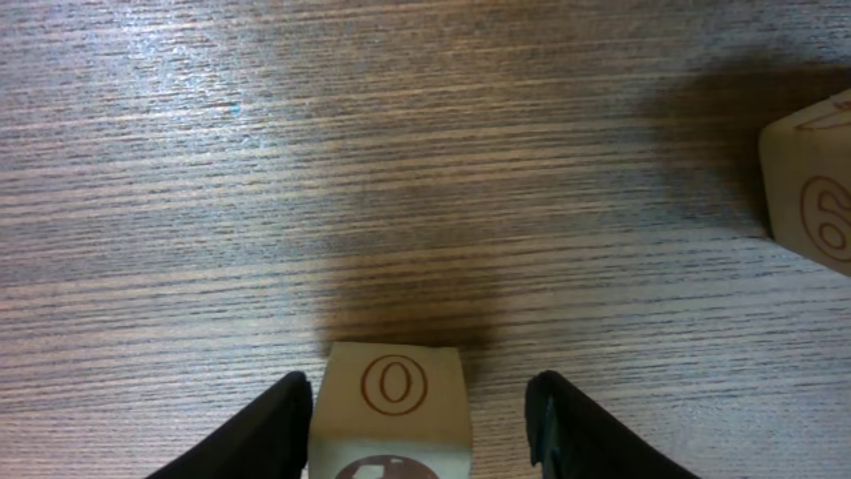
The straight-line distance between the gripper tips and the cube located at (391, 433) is 16mm.
